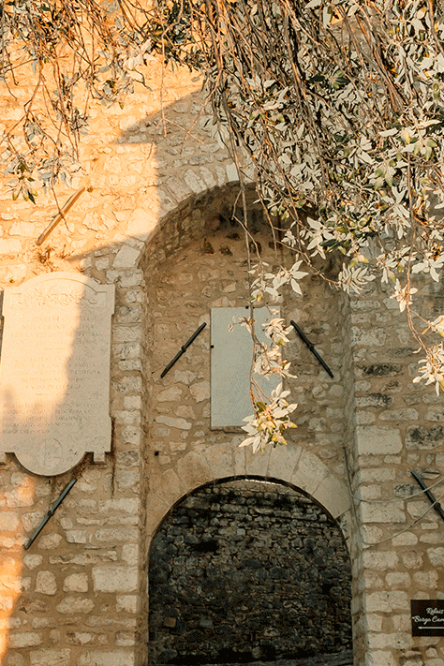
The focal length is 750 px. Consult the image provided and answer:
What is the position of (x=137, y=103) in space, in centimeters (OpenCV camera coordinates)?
(-72, -193, 631)

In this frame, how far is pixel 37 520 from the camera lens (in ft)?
17.2

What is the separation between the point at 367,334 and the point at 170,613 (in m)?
7.13

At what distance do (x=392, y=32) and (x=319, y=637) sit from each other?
10761 millimetres

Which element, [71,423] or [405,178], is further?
[71,423]

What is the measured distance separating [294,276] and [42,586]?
3.15m

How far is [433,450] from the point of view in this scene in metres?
5.45

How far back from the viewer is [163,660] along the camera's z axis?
10.9 metres

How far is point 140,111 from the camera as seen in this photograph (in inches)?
248

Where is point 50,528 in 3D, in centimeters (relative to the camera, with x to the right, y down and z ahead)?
(-122, 139, 523)

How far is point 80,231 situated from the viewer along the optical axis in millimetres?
5989

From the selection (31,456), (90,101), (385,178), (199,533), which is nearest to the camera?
(385,178)

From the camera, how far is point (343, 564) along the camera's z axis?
1240 cm

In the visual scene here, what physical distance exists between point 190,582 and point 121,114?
25.0 feet

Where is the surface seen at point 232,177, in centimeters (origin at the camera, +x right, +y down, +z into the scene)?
(8, -125, 603)

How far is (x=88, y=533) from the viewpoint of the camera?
5.22 m

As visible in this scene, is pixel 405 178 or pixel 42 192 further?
pixel 42 192

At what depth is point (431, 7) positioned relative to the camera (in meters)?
2.65

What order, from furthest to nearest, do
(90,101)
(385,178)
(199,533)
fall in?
(199,533), (90,101), (385,178)

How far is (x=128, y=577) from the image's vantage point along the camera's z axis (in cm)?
509

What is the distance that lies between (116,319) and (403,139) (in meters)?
3.54

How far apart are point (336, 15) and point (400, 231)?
863mm
